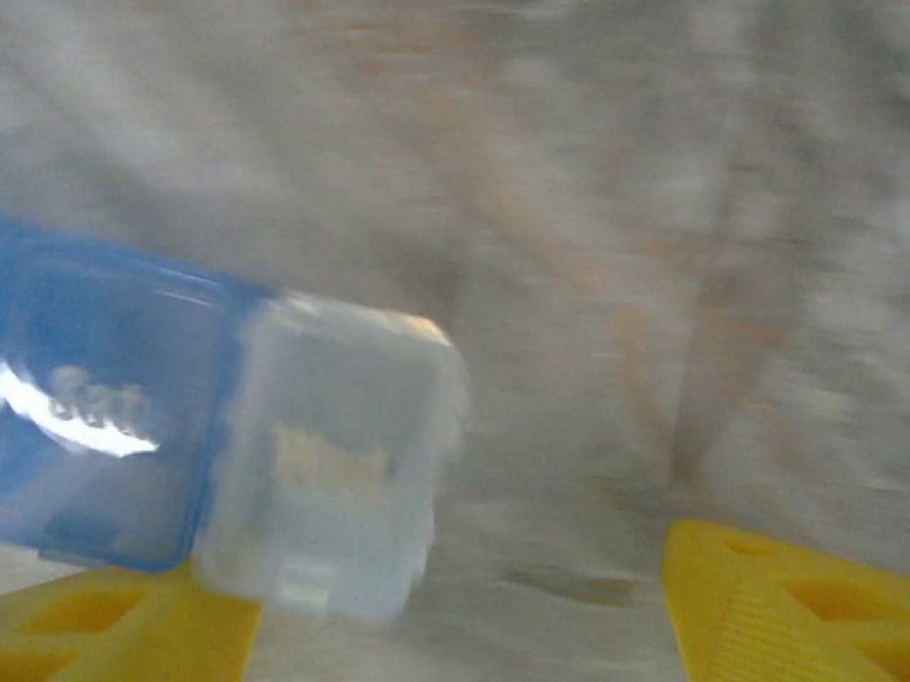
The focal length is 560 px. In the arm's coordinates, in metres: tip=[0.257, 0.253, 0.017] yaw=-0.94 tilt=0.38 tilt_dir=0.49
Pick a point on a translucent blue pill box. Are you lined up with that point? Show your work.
Translucent blue pill box: at (188, 405)
Where the gripper would land: (462, 542)
Offset right in the image ≈ -0.040 m
Offset up in the image ≈ 0.028 m
Image right, in the arm's axes = (cos(yaw), sin(yaw)) = (cos(-0.94), sin(-0.94)) = (0.590, -0.808)
Image up, in the arm's axes = (-sin(yaw), cos(yaw)) = (0.808, 0.590)
Move = offset right * image right + offset up * image up = -0.040 * (0.590, -0.808) + 0.028 * (0.808, 0.590) = (-0.001, 0.049) m
Target = tip + move = (0.257, 0.253) + (-0.001, 0.049) = (0.256, 0.302) m
Distance to move = sqrt((-0.001)^2 + 0.049^2) = 0.049 m
Lined up (within 0.02 m)? 0.049 >= 0.02, so no
